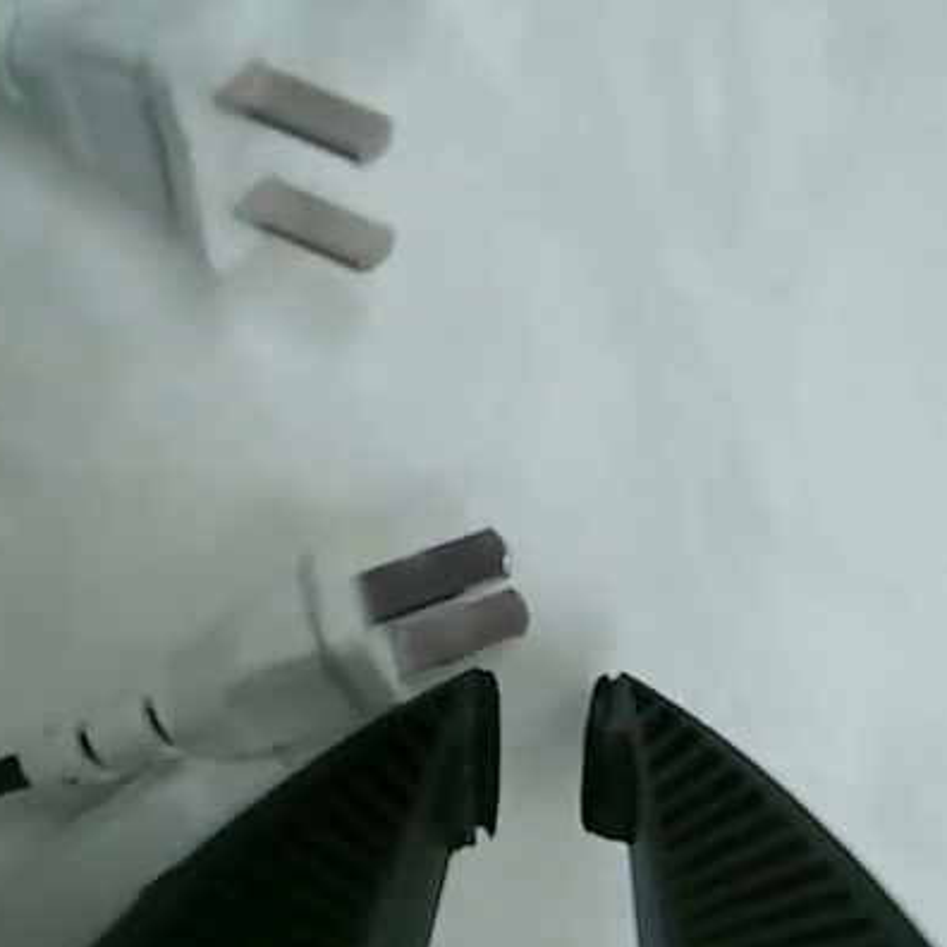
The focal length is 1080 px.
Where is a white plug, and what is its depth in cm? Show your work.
Location: (304, 663)
Opposite edges: (84, 783), (504, 544)
Apparent size = √((504 - 84)² + (783 - 544)²) = 483 px
Physical size ≈ 5.8 cm
Distance = focal length · physical size / apparent size = 1080 · 5.8 / 483 = 13.0 cm
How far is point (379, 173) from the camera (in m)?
0.13
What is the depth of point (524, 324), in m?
0.13
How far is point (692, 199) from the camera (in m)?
0.13
